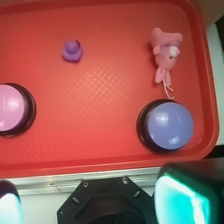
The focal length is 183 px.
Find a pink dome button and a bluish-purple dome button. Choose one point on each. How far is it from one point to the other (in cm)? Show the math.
Pink dome button: pixel (3, 106), depth: about 27.0 cm
Bluish-purple dome button: pixel (170, 122), depth: about 27.1 cm
Difference in the image plane: about 25.1 cm
Depth difference = 27.1 - 27.0 = 0.1 cm
Total distance = sqrt(difference in the image plane^2 + depth difference^2) = sqrt(25.1^2 + 0.1^2) = 25.1 cm
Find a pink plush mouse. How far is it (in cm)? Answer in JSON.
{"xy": [165, 50], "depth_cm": 28.2}
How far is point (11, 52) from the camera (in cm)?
30.7
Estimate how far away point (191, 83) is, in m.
0.310
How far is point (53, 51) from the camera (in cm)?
30.8
